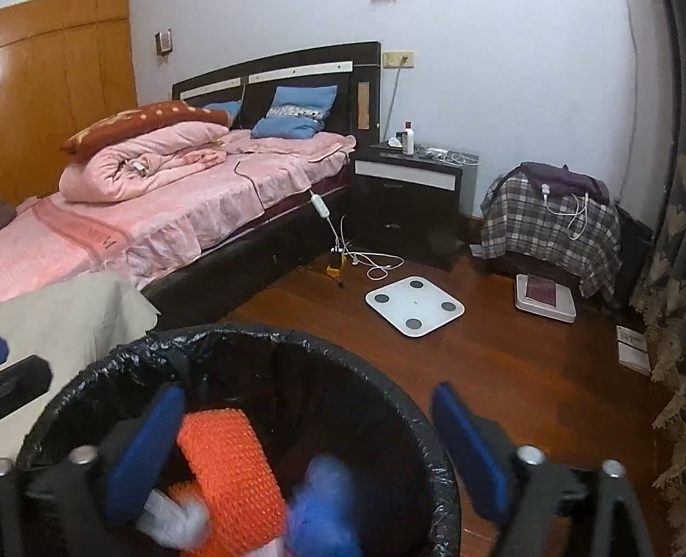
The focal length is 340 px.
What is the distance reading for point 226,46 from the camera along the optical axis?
6.076 ft

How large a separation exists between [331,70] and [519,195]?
1161 mm

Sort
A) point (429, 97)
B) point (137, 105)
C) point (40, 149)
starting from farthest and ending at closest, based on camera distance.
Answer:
point (137, 105)
point (40, 149)
point (429, 97)

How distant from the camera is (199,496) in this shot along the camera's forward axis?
0.760 feet

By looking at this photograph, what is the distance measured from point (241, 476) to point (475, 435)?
0.857 ft

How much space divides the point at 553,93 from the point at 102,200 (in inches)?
75.35

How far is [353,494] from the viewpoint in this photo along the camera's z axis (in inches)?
9.79

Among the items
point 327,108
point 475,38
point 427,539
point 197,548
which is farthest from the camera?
point 327,108

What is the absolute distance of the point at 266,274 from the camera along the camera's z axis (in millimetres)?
1298

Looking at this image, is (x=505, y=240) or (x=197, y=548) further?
(x=505, y=240)

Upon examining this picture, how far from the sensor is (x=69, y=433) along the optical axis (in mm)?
189

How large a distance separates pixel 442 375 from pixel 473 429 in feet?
2.92

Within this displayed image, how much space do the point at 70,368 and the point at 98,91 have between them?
11.566 feet

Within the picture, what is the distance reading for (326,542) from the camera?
20.9cm

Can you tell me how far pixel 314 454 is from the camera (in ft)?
0.97

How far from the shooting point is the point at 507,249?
1271 mm

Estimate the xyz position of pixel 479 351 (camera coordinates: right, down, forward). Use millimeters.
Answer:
(443, 225, 987)

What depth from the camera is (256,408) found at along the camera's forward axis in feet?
1.06

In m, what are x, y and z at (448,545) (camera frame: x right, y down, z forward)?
(0.068, 0.155, 0.142)

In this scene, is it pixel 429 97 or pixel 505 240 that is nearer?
pixel 505 240

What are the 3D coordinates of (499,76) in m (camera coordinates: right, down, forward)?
(0.738, -0.925, 1.198)

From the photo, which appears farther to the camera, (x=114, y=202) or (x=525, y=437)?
(x=114, y=202)

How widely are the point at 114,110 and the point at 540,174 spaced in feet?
11.99
